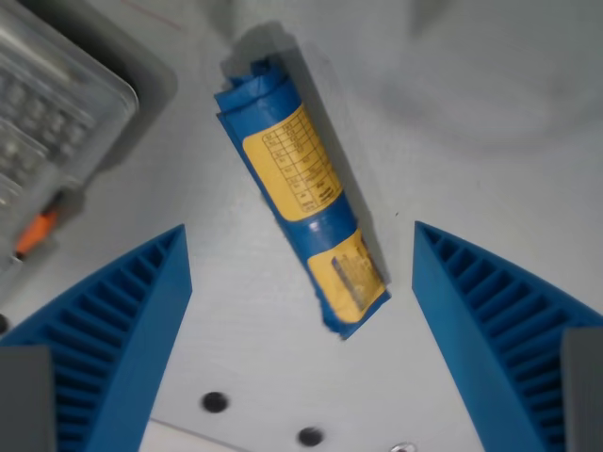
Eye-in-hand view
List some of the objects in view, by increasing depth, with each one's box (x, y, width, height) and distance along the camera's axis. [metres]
1. blue rolled plastic bag: [215, 60, 175, 279], 0.257 m
2. clear plastic case: [0, 2, 138, 265], 0.260 m

